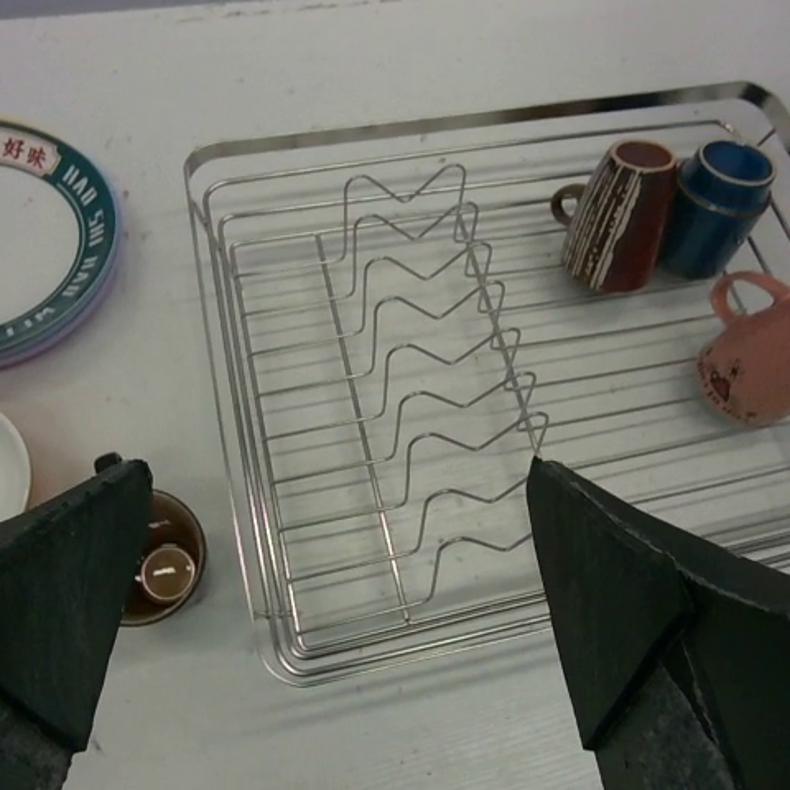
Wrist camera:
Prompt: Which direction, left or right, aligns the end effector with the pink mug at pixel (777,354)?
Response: Right

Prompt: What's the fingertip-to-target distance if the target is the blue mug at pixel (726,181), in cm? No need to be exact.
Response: About 38 centimeters

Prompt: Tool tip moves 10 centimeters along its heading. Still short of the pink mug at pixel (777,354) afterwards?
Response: Yes

